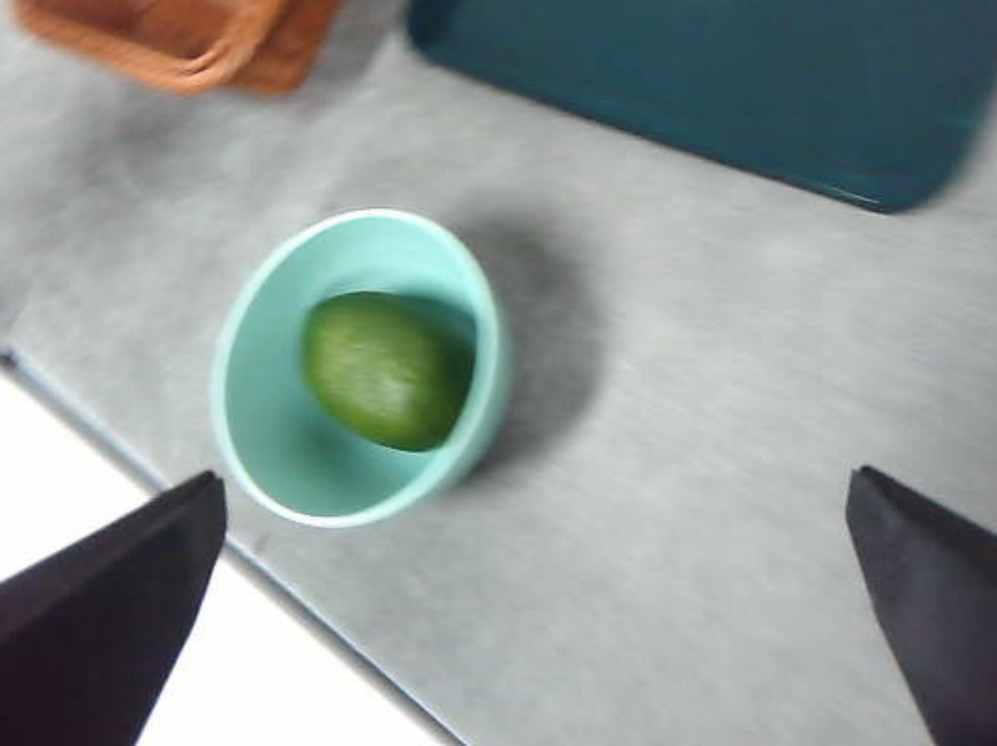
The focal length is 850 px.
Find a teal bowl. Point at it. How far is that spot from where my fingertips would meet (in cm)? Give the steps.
Where the fingertips would meet: pixel (542, 496), depth ≈ 12.3 cm
Teal bowl: pixel (309, 468), depth ≈ 33.0 cm
Forward = object depth - fingertip depth = 33.0 - 12.3 = 20.7 cm
Right of the fingertips ≈ -8.9 cm
Down from the fingertips ≈ 3.9 cm
Straight-line distance = √(forward² + right² + down²) = √(20.7² + (-8.9)² + 3.9²) = 22.9 cm
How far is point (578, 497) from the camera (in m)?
0.322
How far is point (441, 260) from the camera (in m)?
0.342
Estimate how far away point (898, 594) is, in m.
0.107
